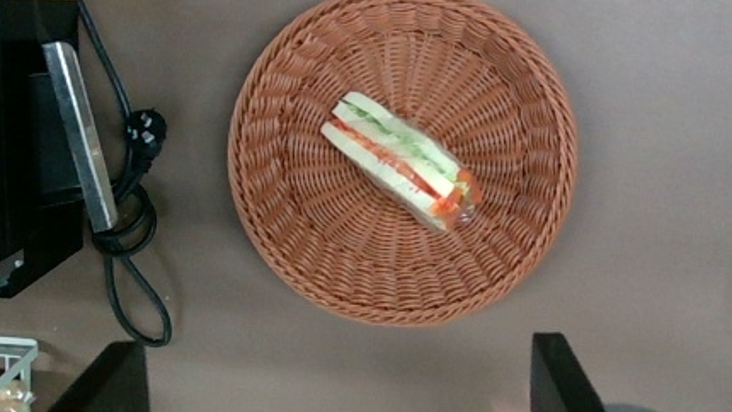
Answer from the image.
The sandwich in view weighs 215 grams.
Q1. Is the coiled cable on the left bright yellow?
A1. No, it's black.

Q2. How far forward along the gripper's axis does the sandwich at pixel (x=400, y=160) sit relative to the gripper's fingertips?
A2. Something like 372 mm.

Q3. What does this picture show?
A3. A wrapped sandwich lies in a round brown wicker basket on a grey surface, with a black cable and dark equipment to the left and two dark gripper fingers at the bottom edge.

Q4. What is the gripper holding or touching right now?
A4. The gripper isn't holding or touching anything.

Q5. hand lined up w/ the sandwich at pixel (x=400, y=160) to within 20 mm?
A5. no

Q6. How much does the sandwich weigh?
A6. The sandwich weighs 215 grams.

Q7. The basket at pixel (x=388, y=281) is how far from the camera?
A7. 601 mm.

